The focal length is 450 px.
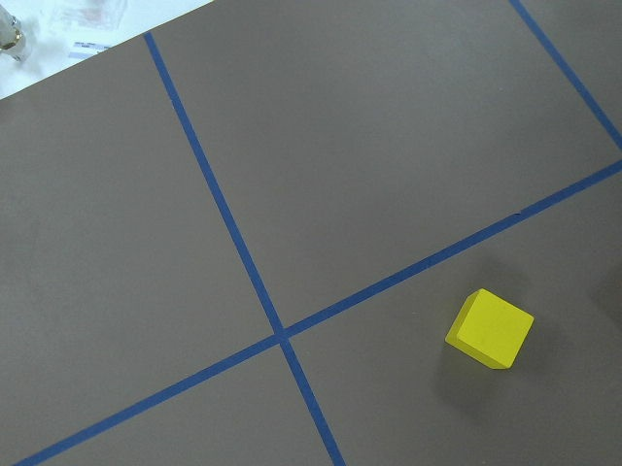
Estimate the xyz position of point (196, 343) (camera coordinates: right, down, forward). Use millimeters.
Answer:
(-114, 108, 451)

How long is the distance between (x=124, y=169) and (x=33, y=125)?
0.436 feet

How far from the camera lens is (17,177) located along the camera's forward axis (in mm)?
514

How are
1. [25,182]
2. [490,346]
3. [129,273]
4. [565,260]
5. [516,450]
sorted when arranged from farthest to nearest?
1. [25,182]
2. [129,273]
3. [565,260]
4. [516,450]
5. [490,346]

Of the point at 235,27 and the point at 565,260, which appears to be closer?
the point at 565,260

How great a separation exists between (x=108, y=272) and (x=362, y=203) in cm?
27.9

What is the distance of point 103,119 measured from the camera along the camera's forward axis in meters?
0.52

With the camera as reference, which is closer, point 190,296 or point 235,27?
point 190,296

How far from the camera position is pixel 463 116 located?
491 mm

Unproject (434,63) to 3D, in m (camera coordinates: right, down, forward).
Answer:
(0.140, -0.194, 0.510)

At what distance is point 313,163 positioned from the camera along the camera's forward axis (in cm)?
49.0

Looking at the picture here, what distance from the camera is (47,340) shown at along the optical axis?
0.46 metres

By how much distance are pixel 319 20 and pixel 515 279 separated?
14.39 inches

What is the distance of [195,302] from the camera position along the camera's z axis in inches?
18.17

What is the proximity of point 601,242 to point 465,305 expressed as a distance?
15.5 cm

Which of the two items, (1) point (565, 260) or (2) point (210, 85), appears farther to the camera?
(2) point (210, 85)

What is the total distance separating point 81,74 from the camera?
1.781ft

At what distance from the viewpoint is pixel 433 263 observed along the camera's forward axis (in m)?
0.45

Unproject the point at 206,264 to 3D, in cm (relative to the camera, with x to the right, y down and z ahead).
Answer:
(-10.9, 3.1, 47.1)

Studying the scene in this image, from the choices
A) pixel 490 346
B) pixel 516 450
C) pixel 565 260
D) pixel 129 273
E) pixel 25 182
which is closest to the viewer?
pixel 490 346

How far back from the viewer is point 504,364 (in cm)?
37.6

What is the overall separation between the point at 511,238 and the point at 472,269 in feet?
0.17

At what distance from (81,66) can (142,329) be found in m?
0.33
